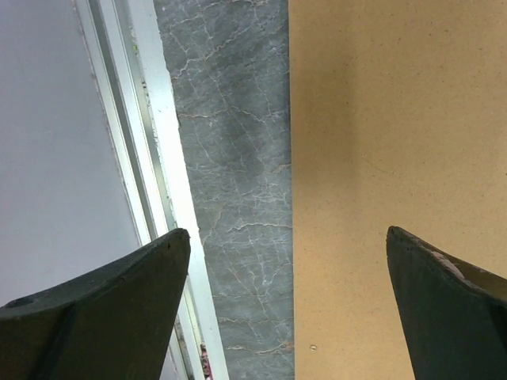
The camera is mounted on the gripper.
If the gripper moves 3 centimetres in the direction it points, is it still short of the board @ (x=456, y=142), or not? yes
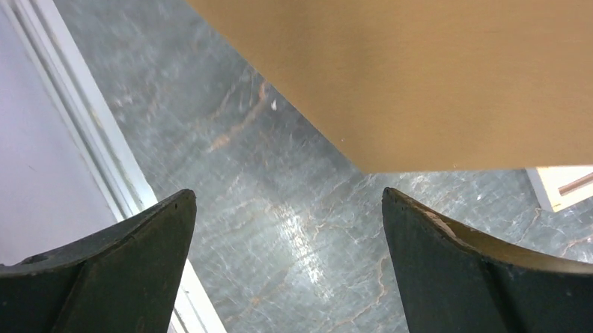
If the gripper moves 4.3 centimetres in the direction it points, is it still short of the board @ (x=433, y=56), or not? yes
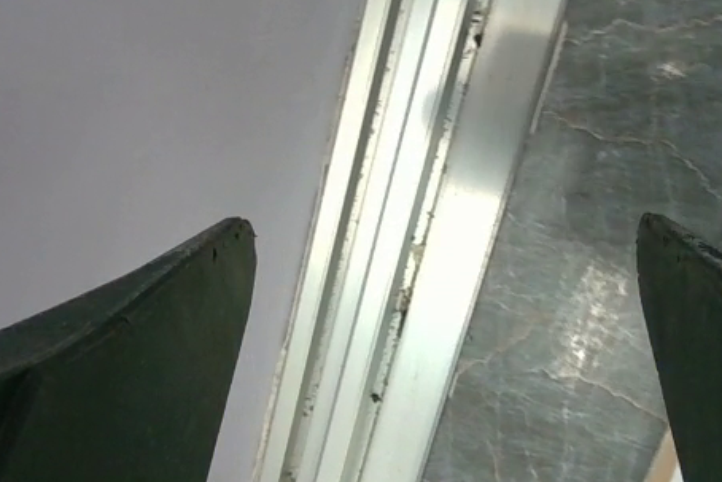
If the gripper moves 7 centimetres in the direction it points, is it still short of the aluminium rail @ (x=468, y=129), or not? no
